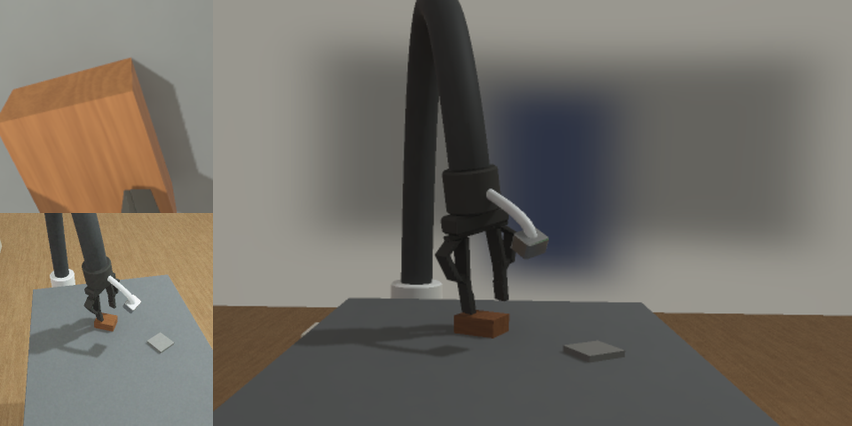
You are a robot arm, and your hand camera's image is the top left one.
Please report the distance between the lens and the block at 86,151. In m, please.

0.121 metres from the camera.

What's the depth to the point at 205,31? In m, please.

Maybe 0.123 metres.

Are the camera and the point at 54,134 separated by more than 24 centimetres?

No

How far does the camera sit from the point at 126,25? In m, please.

Roughly 0.123 metres from the viewpoint.

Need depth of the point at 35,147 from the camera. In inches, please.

It's 4.8 inches away.

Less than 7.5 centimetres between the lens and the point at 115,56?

No

